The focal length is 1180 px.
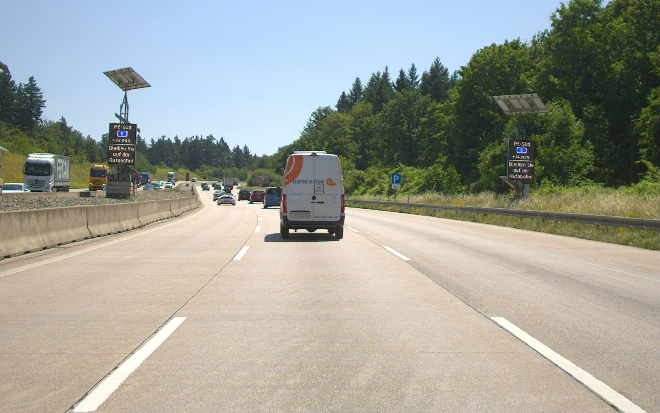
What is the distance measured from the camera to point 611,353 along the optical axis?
36.5 feet

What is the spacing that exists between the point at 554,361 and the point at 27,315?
6.90m

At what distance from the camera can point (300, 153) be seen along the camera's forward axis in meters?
34.5

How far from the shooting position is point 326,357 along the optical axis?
10741mm

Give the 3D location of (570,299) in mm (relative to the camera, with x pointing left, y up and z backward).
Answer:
(-3426, -1368, -16646)

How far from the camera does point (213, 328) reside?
13089 mm

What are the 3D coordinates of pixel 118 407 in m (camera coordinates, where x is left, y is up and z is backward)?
(1.46, -1.43, -8.24)

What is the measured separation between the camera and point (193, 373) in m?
9.80

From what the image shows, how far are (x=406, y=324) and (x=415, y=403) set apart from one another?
502 cm

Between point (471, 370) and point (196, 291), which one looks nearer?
point (471, 370)

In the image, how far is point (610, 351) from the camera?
37.1ft

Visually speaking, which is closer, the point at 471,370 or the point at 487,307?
the point at 471,370

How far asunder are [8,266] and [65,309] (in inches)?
352

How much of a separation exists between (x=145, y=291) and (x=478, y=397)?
970 cm

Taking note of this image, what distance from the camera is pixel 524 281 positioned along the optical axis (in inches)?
777

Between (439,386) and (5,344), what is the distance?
485 centimetres

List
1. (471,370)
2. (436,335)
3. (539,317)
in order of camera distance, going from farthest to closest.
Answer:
(539,317)
(436,335)
(471,370)

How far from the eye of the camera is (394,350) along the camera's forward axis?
11291 millimetres

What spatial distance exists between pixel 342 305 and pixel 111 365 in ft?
19.5

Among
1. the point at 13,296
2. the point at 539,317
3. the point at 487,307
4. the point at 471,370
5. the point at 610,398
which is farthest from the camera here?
the point at 13,296

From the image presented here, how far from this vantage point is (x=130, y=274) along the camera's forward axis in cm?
2121

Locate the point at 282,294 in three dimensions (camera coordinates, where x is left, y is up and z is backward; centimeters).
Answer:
(66, -134, -1727)

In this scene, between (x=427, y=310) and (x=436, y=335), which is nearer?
(x=436, y=335)
